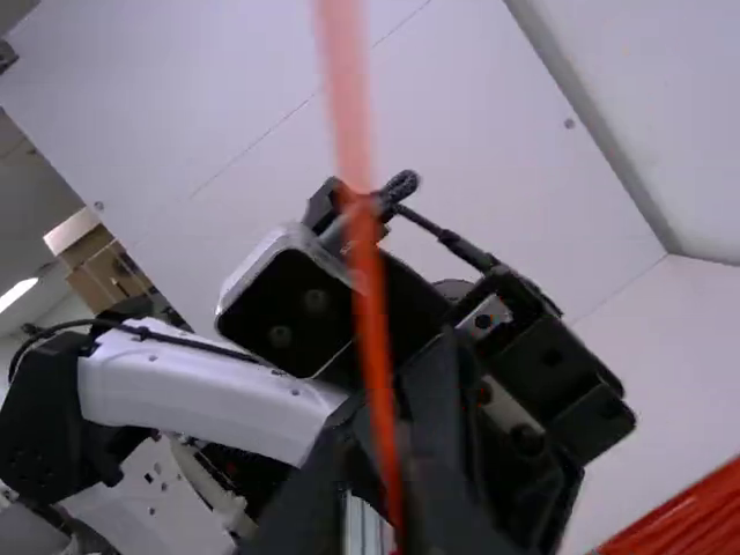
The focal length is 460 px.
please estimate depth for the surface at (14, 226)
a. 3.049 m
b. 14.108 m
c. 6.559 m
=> a
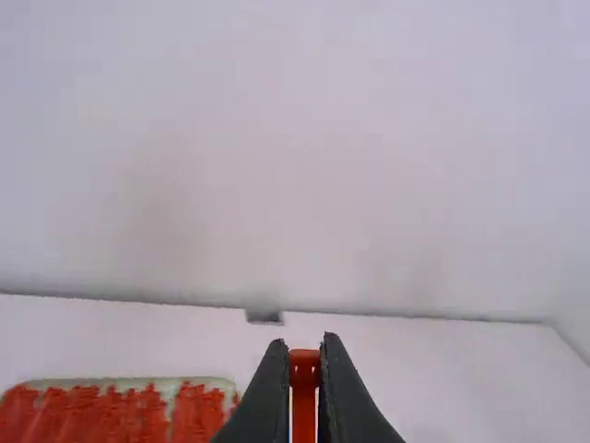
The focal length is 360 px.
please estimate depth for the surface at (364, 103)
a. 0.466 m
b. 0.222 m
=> a
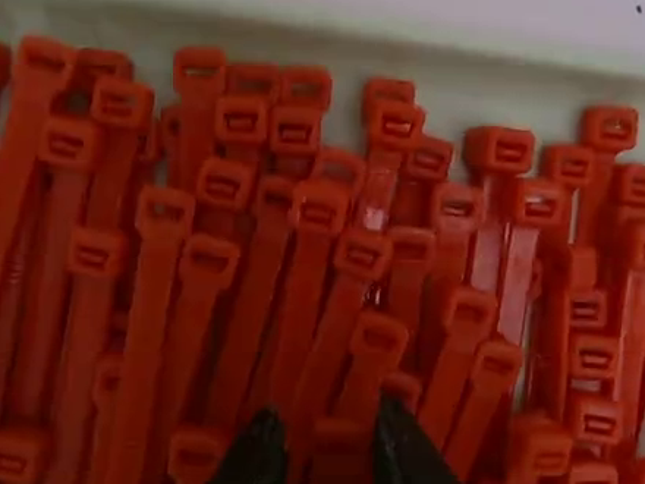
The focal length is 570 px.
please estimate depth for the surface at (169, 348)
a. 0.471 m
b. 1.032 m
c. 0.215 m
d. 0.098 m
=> d
